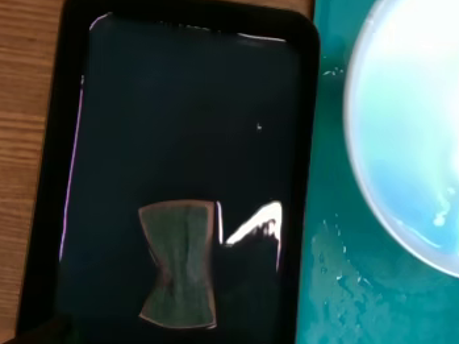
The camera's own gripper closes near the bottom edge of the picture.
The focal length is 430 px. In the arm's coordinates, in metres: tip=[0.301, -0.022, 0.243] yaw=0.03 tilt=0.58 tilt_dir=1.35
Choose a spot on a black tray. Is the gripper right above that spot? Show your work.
Black tray: pixel (184, 121)
Going straight down, the gripper lands at: (239, 260)
Offset right in the picture ≈ -0.045 m
Offset up in the picture ≈ 0.109 m
Picture right, in the arm's axes = (cos(yaw), sin(yaw)) = (cos(0.03), sin(0.03)) = (1.000, 0.030)
Picture up, in the arm's axes = (-sin(yaw), cos(yaw)) = (-0.030, 1.000)
Move = offset right × picture right + offset up × picture up = -0.045 × (1.000, 0.030) + 0.109 × (-0.030, 1.000) = (-0.048, 0.108) m
New position = tip + move = (0.301, -0.022) + (-0.048, 0.108) = (0.253, 0.086) m
Distance to move = √((-0.048)² + 0.108²) = 0.118 m
Lined up (within 0.02 m)? 0.118 ≥ 0.02, so no
